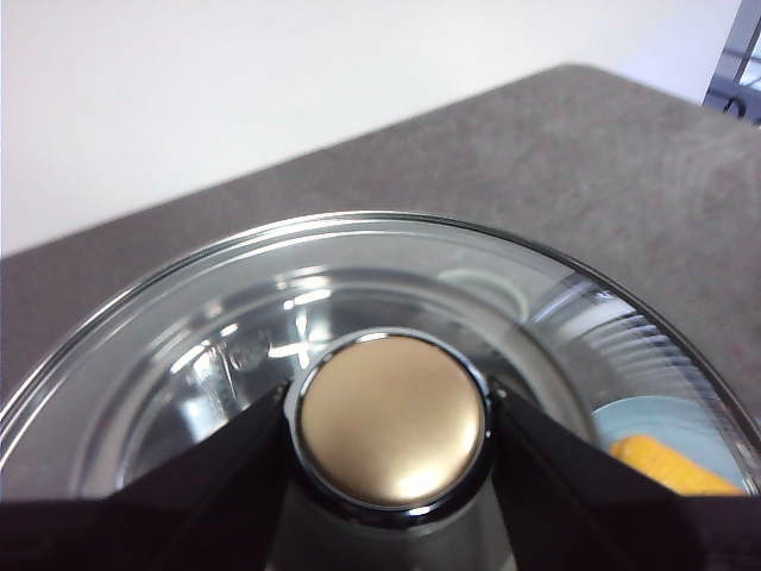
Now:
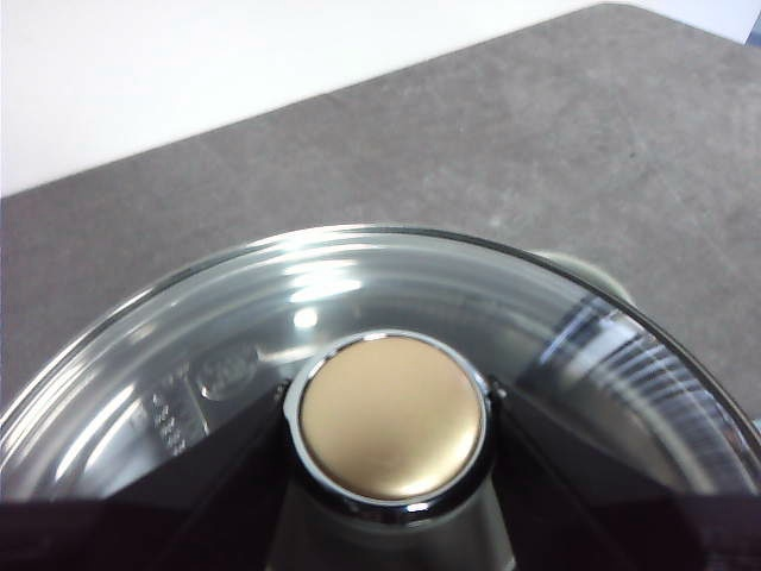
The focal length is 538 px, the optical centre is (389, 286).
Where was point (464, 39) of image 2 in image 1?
[442, 100]
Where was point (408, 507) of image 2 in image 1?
moved
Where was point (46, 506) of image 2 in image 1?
on the gripper
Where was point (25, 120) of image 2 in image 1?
[84, 175]
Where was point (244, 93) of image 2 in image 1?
[257, 149]
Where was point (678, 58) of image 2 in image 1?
[624, 112]
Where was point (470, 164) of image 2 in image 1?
[441, 204]
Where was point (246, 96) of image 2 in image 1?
[259, 152]
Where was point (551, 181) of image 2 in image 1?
[506, 217]
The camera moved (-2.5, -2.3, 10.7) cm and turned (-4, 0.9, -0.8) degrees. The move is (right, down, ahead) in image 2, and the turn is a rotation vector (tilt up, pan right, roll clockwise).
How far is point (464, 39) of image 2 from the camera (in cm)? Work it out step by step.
Same point in image 1: (442, 100)
Lens distortion: small
Without the rotation = (442, 100) rotated by (4, -0.9, 0.8) degrees = (438, 58)
Parallax in x = 438 − 464 = -26 px
Pixels from centre = 438 − 389 = 49 px
Depth = (focal length × move right − pixels from centre × move ahead) / parallax = (538 × (-2.5) − 49 × 10.7) / (-26) = (-1345 − 524.3) / (-26) = -1869.3 / (-26) = 71.9 cm
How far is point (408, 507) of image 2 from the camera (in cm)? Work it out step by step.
Same point in image 1: it moved, so can't triangulate
Estimated depth ≈ 9.2 cm
